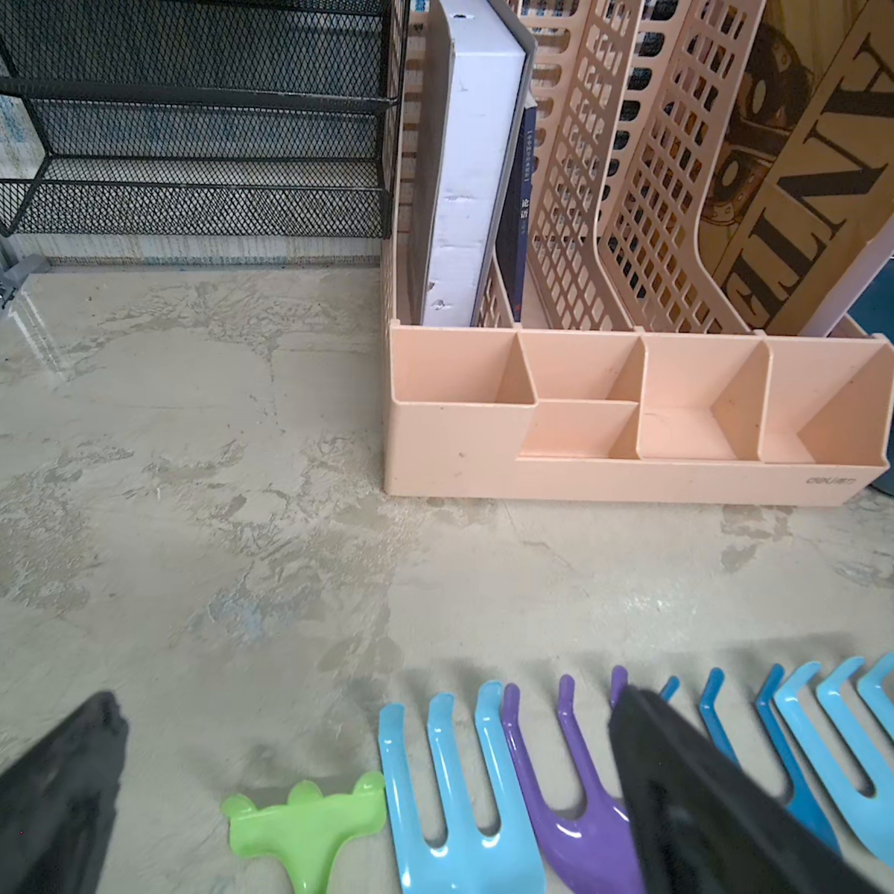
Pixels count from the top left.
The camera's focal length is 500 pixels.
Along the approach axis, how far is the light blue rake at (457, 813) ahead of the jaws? The light blue rake at (457, 813) lies ahead of the gripper tips, along the gripper axis, by 7.3 centimeters.
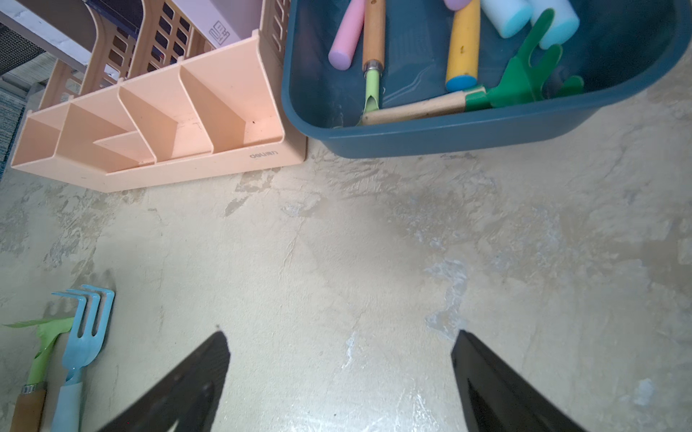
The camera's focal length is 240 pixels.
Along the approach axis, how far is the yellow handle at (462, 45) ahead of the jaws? The yellow handle at (462, 45) lies ahead of the gripper tips, along the gripper axis, by 18.6 centimeters.
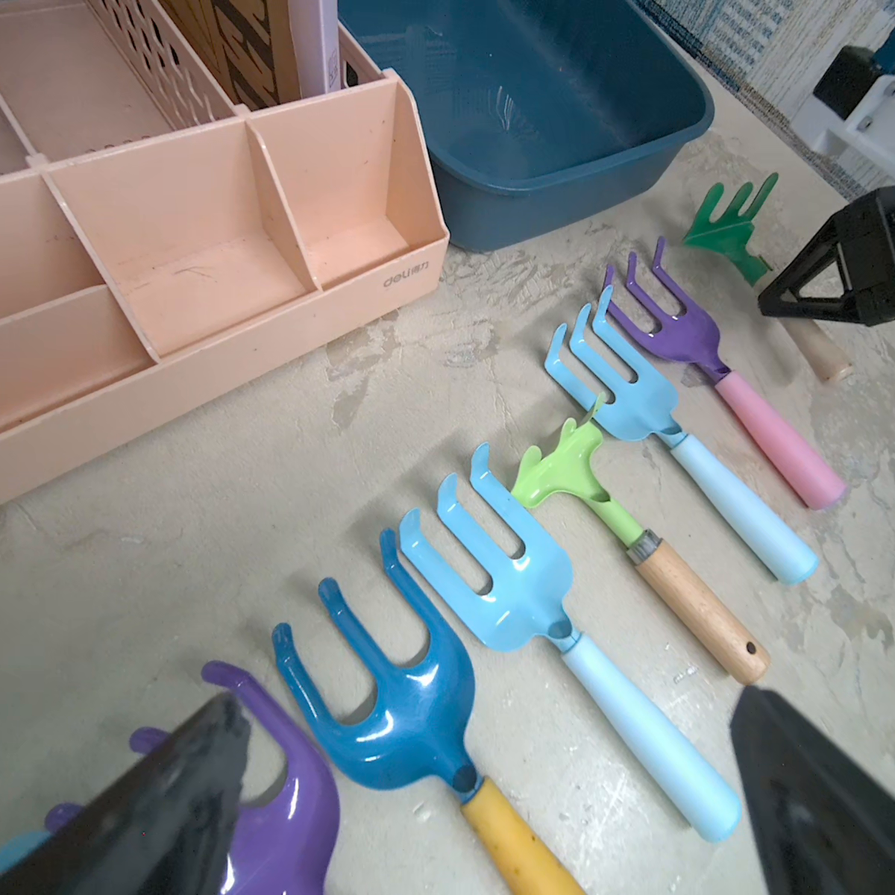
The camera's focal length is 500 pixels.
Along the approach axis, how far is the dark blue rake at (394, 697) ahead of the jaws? The dark blue rake at (394, 697) lies ahead of the gripper tips, along the gripper axis, by 9.0 centimeters.
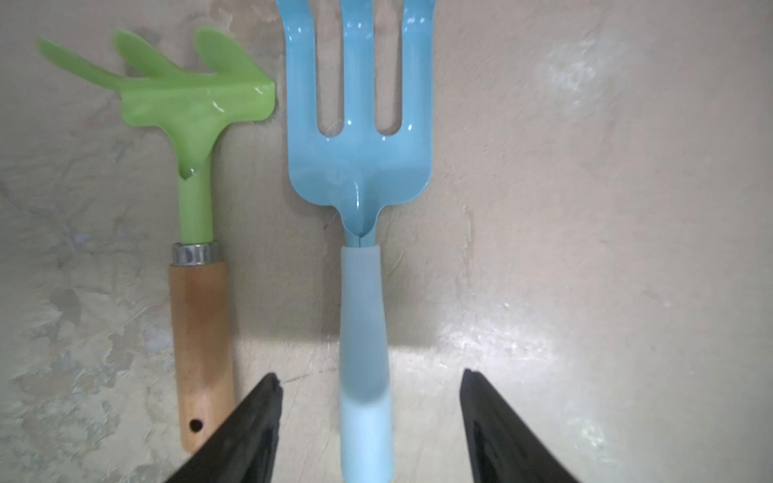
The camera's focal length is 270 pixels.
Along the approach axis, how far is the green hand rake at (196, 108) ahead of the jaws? The green hand rake at (196, 108) lies ahead of the gripper tips, along the gripper axis, by 6.7 centimeters.
